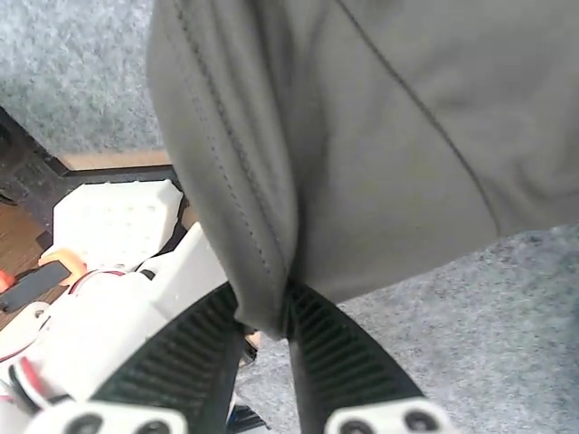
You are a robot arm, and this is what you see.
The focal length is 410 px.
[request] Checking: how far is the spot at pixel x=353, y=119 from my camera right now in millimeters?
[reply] 141
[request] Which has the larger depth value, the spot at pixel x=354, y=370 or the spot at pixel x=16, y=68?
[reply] spot at pixel x=16, y=68
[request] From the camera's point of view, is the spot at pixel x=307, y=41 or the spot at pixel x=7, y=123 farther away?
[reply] spot at pixel x=7, y=123
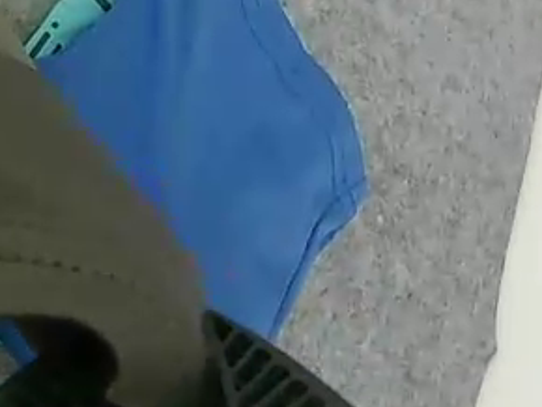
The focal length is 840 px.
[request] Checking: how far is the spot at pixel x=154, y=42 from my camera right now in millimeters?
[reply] 288
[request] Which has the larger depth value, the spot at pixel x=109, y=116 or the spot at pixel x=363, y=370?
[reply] spot at pixel x=363, y=370
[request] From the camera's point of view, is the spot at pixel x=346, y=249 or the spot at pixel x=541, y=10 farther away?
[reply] spot at pixel x=541, y=10
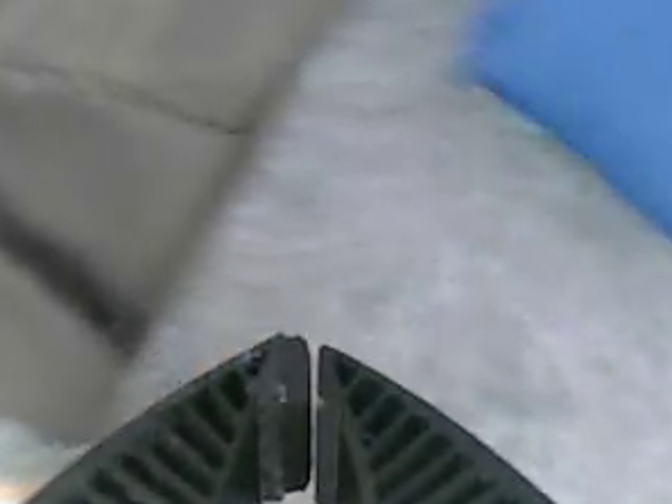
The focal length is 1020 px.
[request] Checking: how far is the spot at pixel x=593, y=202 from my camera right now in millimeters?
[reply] 249
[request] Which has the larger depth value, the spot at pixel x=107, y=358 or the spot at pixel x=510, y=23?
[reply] spot at pixel x=107, y=358
